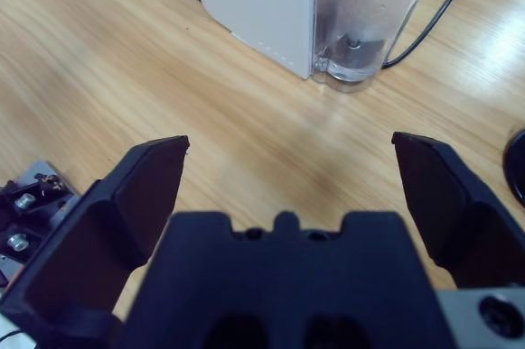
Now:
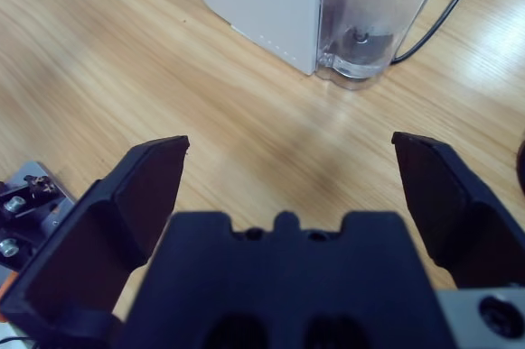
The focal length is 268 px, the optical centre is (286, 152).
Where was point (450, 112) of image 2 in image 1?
[439, 113]
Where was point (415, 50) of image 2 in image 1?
[405, 55]
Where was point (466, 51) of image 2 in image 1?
[454, 56]
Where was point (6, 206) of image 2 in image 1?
[17, 203]
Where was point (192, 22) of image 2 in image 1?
[194, 29]
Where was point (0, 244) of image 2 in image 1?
[11, 239]
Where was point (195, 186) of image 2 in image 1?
[200, 186]
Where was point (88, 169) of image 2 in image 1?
[95, 169]
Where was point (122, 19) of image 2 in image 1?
[128, 27]
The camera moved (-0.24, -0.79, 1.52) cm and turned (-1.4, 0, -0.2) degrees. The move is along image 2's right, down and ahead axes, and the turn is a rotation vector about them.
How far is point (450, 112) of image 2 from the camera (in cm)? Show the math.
Same point in image 1: (439, 113)
Lens distortion: small
Without the rotation = (439, 113) rotated by (1.4, 0, 0.2) degrees = (440, 107)
Parallax in x = 440 - 450 = -10 px
Pixels from centre = 440 - 286 = 154 px
Depth = (focal length · move right - pixels from centre · move ahead) / parallax = (268 · (-0.24) - 154 · 1.52) / (-10) = (-64.32 - 234.08) / (-10) = -298.4 / (-10) = 29.8 cm
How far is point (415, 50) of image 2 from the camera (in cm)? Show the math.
Same point in image 1: (405, 55)
Lens distortion: small
Without the rotation = (405, 55) rotated by (1.4, 0, 0.2) degrees = (406, 48)
Parallax in x = 406 - 415 = -9 px, too small to triangulate
Depth by eye ≈ 31.1 cm
